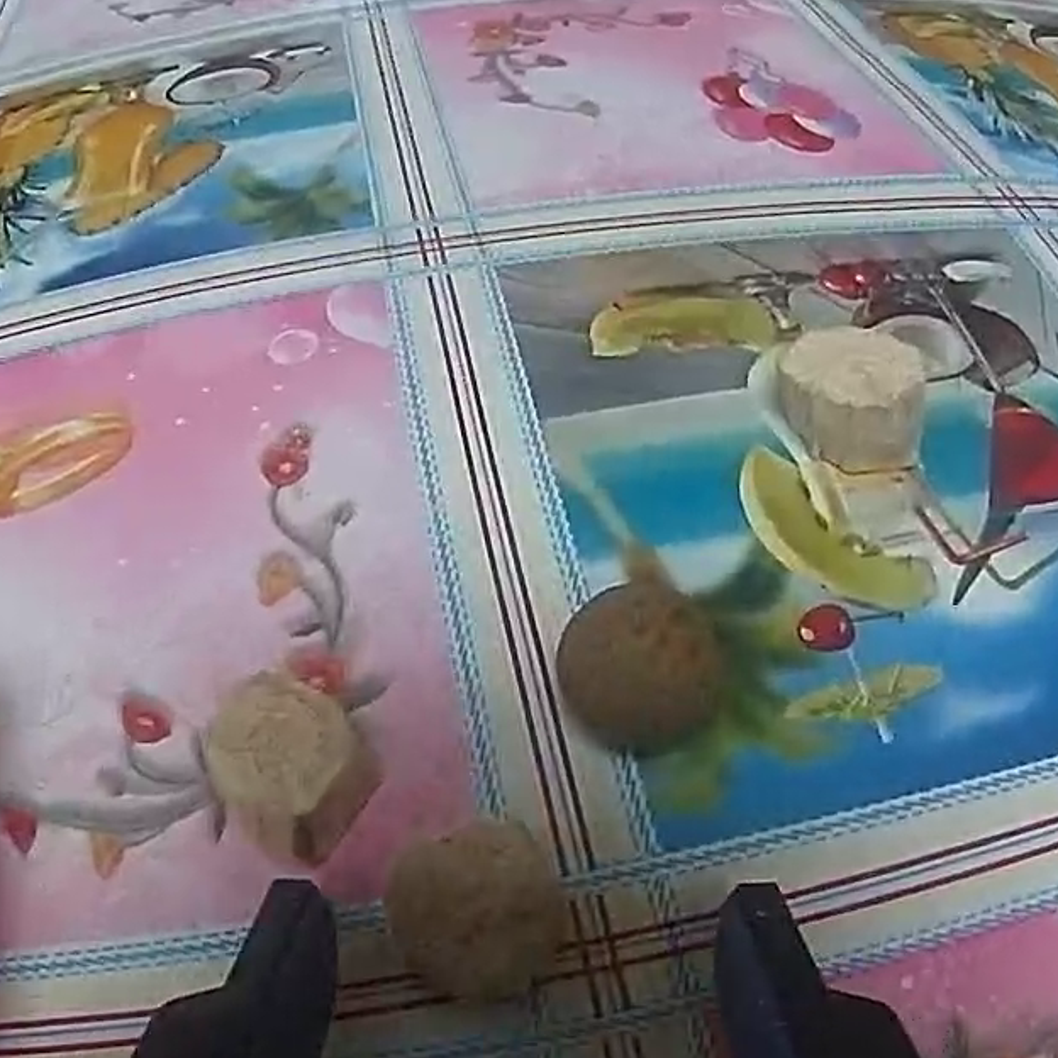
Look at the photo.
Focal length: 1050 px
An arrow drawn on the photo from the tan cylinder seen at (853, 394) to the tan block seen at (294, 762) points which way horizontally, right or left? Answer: Left
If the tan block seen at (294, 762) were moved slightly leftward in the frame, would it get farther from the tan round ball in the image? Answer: Yes
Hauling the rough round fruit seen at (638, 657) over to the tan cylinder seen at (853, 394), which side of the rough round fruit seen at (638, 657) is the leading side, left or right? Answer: Right
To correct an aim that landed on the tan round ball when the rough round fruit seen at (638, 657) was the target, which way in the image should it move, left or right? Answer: Right
